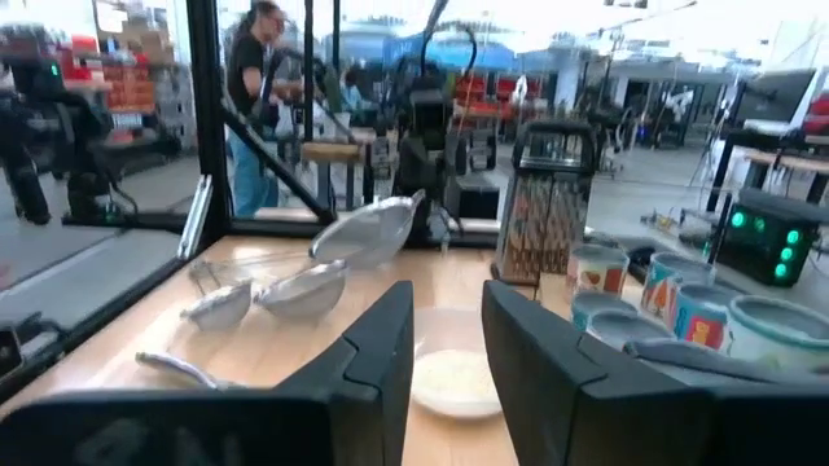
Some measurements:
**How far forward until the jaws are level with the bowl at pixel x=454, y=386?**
Around 8.5 inches forward.

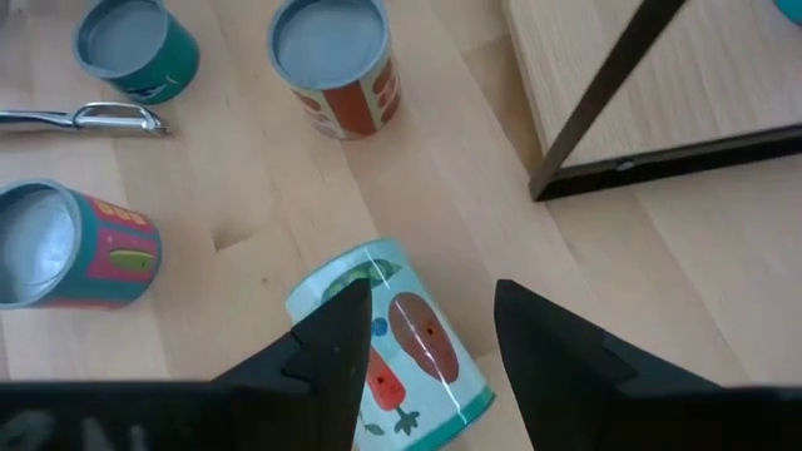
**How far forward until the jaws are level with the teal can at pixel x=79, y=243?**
Around 3.3 inches forward.

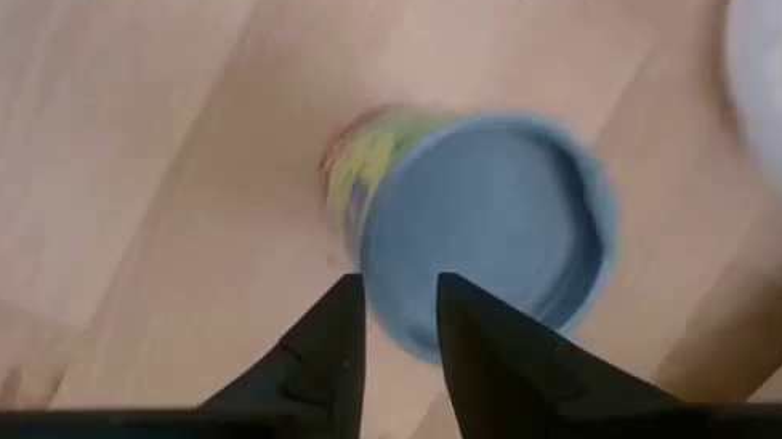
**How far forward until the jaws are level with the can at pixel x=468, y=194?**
Around 1.3 inches forward.

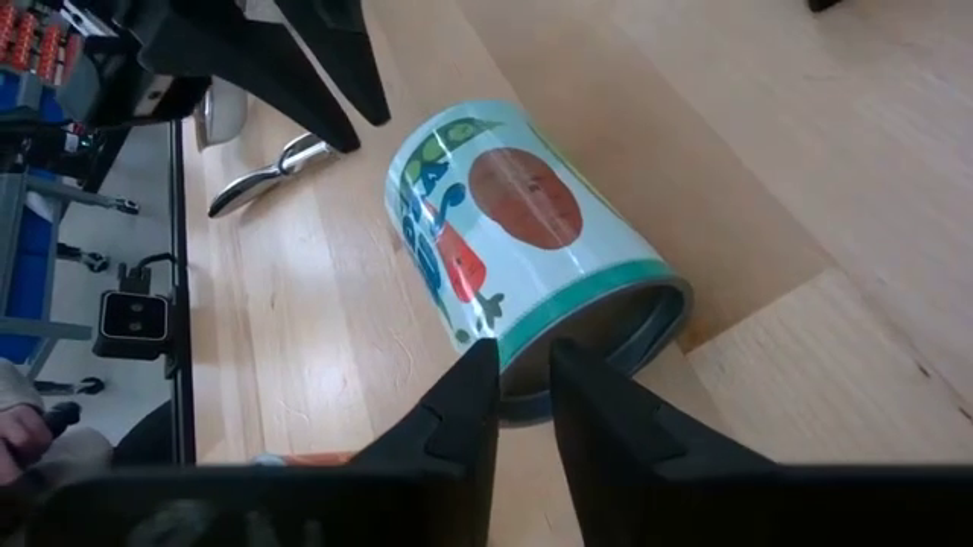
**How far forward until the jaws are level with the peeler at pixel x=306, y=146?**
Around 8.7 inches forward.

